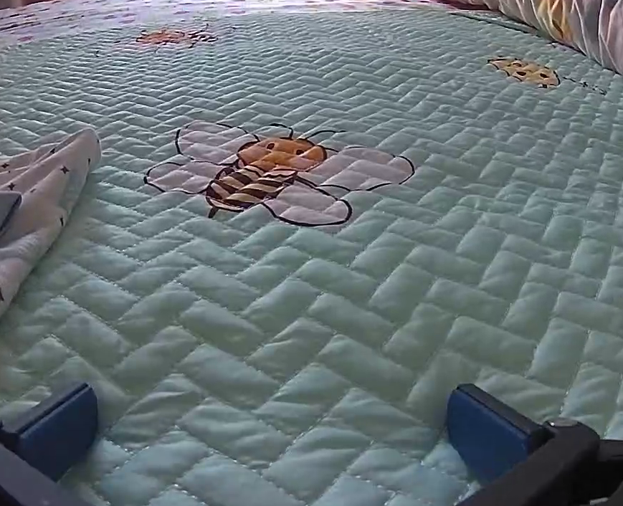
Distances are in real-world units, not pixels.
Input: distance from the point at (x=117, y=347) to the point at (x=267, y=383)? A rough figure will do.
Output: 5 centimeters
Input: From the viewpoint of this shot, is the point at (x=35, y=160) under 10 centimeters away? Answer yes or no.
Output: No
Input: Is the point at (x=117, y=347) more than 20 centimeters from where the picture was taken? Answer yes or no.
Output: No
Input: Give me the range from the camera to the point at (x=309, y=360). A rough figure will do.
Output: 16 centimeters
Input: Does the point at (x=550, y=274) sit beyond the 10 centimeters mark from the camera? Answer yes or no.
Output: Yes
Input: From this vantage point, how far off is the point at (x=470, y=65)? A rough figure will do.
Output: 48 centimeters
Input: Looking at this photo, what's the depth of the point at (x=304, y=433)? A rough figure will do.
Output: 14 centimeters
